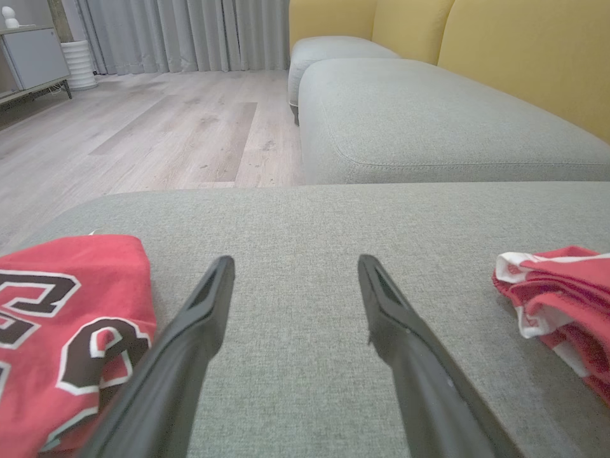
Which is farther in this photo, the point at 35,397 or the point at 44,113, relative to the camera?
the point at 44,113

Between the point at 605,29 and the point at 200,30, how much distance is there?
3.37 m

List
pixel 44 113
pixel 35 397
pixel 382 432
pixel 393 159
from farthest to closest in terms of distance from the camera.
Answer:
pixel 44 113, pixel 393 159, pixel 382 432, pixel 35 397

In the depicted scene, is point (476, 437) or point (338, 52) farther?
point (338, 52)

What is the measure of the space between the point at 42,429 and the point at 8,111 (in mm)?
3018

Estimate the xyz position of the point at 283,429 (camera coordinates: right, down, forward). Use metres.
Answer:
(-0.010, 0.096, 0.144)

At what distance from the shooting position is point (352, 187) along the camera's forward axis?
37.5 centimetres

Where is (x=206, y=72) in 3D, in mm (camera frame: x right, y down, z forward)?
(-1019, -1612, 3215)

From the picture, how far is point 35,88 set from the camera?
6.488 feet

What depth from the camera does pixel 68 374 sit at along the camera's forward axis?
0.395 feet

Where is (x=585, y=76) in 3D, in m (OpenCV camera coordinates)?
(0.631, -0.343, 0.696)

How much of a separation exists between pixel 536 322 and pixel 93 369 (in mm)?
212

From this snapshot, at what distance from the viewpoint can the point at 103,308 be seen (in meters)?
0.16

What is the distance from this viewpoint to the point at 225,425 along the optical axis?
14.5cm

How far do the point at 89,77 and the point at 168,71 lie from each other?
33.71 inches

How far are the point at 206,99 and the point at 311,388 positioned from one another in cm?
245.4

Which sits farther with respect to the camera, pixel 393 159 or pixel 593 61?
pixel 593 61

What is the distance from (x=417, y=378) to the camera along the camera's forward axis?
0.07 m

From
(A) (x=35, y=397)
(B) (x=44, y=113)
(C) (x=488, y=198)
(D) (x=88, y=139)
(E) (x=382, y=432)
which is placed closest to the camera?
(A) (x=35, y=397)

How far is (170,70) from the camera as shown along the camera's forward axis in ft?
10.76

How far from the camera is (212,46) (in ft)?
10.48

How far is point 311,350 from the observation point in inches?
7.01

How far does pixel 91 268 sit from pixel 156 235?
0.12 m
